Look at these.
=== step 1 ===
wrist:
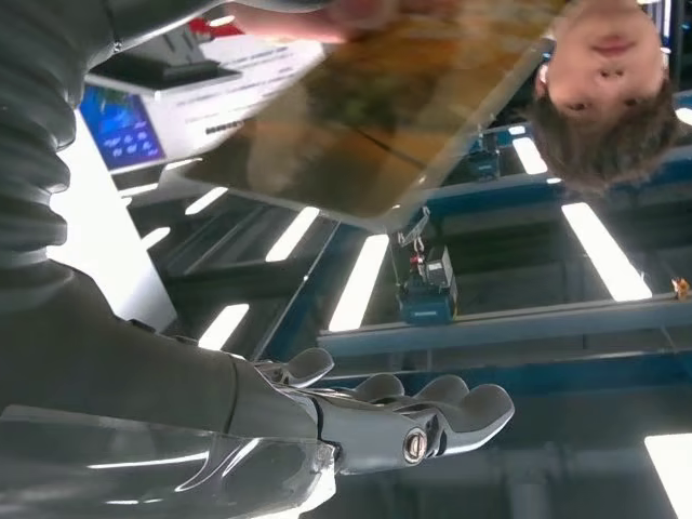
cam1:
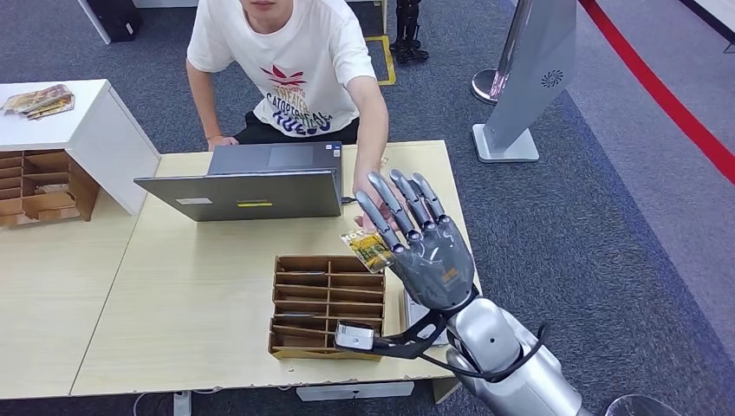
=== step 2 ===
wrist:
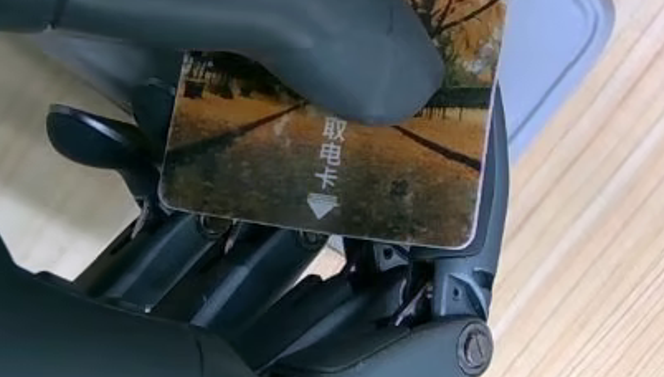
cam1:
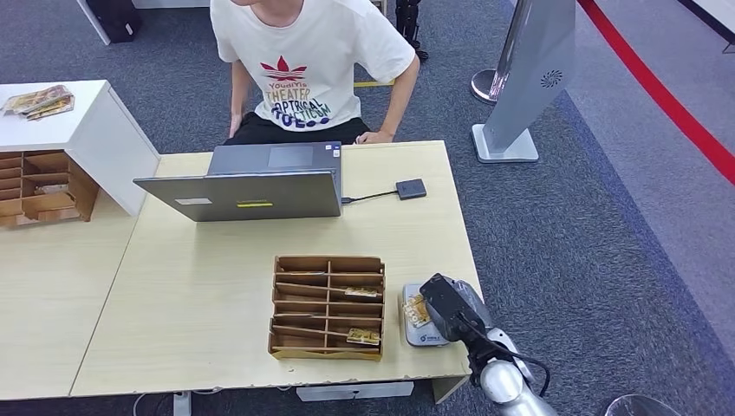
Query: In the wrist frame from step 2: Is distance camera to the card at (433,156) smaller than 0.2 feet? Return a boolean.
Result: False
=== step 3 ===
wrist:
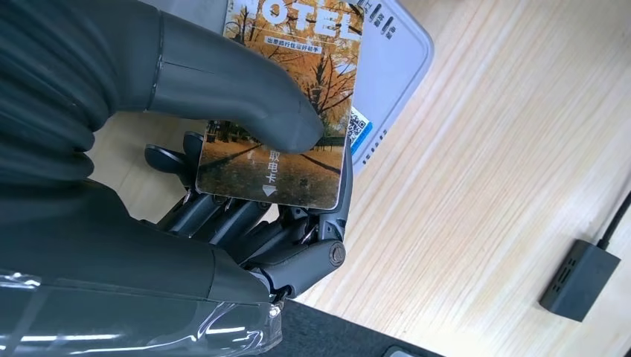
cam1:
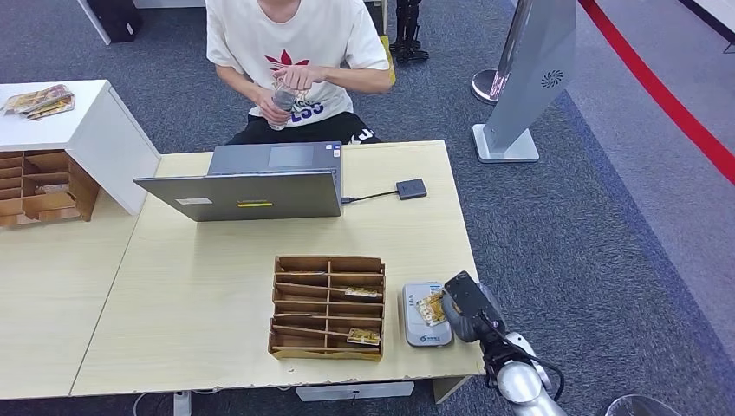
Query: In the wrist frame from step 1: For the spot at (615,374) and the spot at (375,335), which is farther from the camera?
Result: spot at (375,335)
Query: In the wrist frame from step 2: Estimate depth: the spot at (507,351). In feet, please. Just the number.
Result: 0.8
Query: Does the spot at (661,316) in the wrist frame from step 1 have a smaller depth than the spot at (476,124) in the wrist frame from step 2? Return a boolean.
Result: False
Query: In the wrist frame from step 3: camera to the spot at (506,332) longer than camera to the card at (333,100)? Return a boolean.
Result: True
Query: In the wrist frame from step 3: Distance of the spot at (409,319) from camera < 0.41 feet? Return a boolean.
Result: False
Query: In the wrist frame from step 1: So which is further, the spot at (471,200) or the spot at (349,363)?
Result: spot at (471,200)
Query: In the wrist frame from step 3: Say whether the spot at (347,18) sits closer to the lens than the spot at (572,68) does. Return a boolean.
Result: True
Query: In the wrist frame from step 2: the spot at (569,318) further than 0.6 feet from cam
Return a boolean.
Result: True
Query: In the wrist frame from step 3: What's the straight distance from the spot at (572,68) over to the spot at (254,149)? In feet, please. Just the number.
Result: 0.9
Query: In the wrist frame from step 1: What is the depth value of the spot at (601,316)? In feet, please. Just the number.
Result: 7.3
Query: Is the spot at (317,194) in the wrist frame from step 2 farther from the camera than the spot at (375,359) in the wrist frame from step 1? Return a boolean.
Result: False
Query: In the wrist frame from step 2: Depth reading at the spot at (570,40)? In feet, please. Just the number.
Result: 0.6
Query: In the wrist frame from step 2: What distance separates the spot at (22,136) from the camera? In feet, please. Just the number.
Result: 0.7
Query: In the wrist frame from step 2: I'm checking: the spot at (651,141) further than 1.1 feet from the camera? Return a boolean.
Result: False
